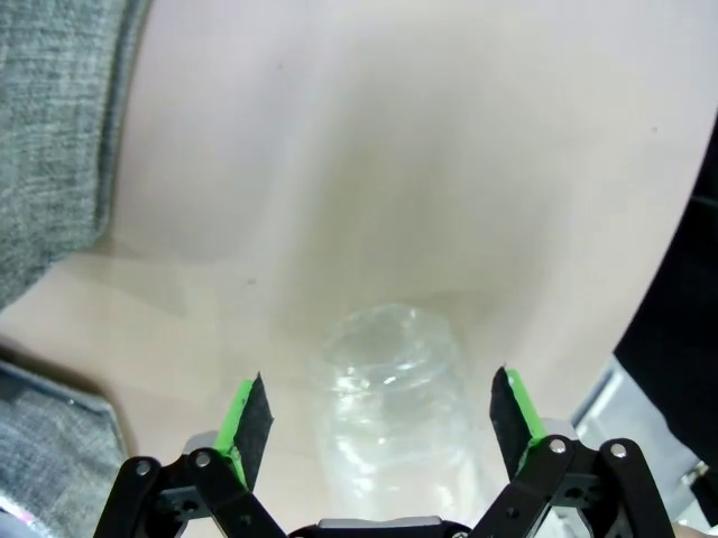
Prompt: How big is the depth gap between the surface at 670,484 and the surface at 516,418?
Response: 207.0 cm

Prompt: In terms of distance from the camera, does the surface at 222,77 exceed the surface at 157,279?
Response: Nope

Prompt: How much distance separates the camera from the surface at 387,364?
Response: 19.0 cm

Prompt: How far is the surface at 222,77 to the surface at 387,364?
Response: 14.2 cm

